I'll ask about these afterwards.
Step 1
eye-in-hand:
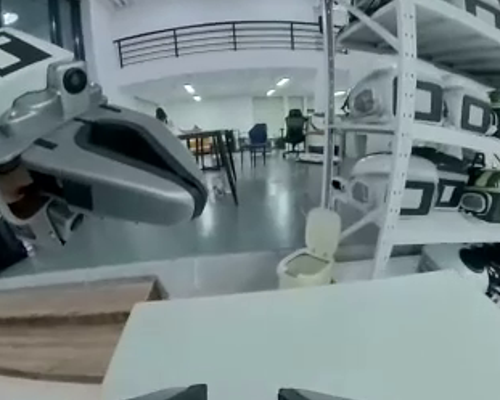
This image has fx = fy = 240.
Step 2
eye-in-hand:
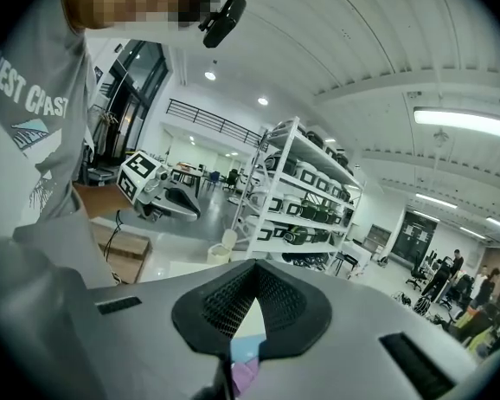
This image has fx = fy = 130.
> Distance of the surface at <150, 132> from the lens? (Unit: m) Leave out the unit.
4.384
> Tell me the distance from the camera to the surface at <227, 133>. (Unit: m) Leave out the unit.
5.970
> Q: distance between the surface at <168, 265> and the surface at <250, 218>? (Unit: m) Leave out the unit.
1.171
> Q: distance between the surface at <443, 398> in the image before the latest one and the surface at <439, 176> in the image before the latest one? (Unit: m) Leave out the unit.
1.090
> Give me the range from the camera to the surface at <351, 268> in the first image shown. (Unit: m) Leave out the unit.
1.398
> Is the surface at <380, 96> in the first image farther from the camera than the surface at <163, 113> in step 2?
no
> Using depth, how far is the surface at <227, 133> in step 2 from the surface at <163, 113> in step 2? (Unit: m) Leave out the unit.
3.202
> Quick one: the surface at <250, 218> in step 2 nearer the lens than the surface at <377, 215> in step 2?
yes
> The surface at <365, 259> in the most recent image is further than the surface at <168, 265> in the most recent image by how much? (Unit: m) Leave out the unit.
0.714
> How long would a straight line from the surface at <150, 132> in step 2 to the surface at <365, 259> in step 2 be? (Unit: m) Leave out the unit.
8.217
